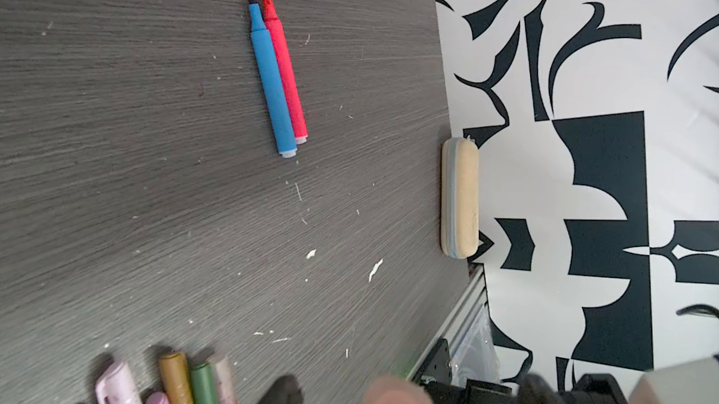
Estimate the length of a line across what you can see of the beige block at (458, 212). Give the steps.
True size ≈ 17.7 cm
Opposite edges: (457, 137), (460, 258)
Apparent size = √((460 - 457)² + (258 - 137)²) = 121 px
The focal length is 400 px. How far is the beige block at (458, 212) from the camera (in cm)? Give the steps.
Depth = focal length · true size / apparent size = 400 · 17.7 / 121 = 58.5 cm
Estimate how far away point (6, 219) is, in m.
0.193
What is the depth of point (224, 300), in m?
0.294
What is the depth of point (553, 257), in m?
0.722
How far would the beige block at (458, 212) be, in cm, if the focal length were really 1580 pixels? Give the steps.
Depth = focal length · true size / apparent size = 1580 · 17.7 / 121 = 231.1 cm
